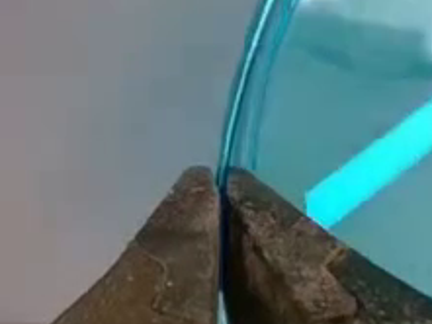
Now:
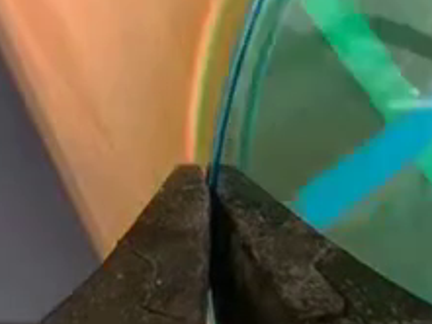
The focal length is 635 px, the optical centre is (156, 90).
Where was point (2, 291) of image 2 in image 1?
out of view
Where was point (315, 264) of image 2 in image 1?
on the gripper
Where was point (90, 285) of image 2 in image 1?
on the gripper
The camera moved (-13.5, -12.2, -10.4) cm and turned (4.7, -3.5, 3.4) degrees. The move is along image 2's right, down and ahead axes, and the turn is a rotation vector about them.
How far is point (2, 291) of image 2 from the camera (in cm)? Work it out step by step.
Match in image 1: out of view, so can't triangulate
Depth ≈ 15.8 cm
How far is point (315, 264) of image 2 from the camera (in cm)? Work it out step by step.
Match in image 1: it moves with the camera, so can't triangulate
Depth ≈ 6.9 cm
